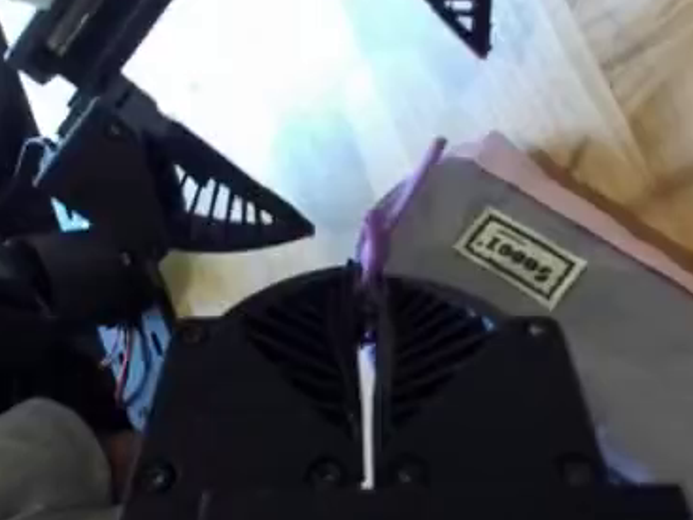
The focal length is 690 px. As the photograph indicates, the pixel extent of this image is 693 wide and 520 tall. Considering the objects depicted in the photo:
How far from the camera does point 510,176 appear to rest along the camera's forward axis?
0.250m

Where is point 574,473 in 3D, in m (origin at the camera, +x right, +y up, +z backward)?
(0.038, -0.035, -0.114)

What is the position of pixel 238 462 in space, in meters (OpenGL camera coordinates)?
(-0.018, -0.034, -0.117)

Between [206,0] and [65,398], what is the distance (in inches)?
42.23

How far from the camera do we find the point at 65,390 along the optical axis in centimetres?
128.8

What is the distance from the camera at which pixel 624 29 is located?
0.252m

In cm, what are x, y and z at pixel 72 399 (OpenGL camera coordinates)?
(-49.9, -25.5, -128.1)

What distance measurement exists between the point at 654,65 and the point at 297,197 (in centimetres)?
18.3

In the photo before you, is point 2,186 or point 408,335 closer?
point 408,335

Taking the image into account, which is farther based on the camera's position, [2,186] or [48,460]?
[48,460]

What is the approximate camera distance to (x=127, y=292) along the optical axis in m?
0.432

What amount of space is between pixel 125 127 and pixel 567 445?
0.605ft

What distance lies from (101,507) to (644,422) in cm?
120.9

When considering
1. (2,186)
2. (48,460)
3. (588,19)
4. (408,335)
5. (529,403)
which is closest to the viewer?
(529,403)

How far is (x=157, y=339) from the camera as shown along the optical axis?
1.452 feet

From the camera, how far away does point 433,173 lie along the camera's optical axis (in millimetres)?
252

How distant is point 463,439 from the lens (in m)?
0.118

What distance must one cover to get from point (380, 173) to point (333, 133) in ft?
0.111

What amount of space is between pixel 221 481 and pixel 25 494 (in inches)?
46.98

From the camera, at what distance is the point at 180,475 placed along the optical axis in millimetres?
114

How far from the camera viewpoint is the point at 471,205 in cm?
24.3

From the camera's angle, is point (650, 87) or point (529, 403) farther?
point (650, 87)

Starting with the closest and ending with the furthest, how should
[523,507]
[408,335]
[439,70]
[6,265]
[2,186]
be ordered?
[523,507], [408,335], [439,70], [6,265], [2,186]
